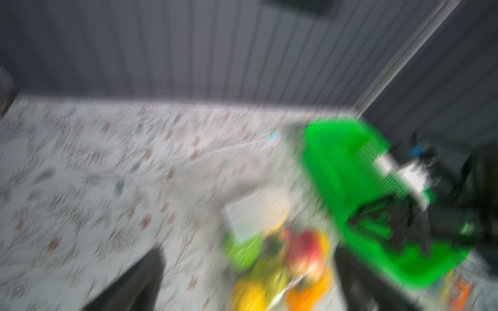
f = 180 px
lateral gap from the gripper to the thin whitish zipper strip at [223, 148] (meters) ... 0.064 left
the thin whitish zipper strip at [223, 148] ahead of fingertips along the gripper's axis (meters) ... 0.376
